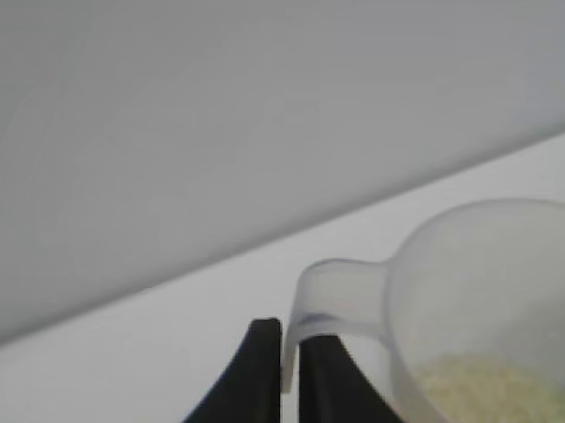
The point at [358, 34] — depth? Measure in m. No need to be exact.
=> 0.38 m.
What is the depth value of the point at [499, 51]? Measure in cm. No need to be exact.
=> The depth is 44 cm.
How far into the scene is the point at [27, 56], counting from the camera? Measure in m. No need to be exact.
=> I'd estimate 0.31 m.
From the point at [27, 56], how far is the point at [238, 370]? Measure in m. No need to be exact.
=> Roughly 0.27 m in a straight line.
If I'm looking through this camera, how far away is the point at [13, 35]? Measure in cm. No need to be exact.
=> 30 cm from the camera.
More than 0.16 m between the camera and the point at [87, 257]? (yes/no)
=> yes
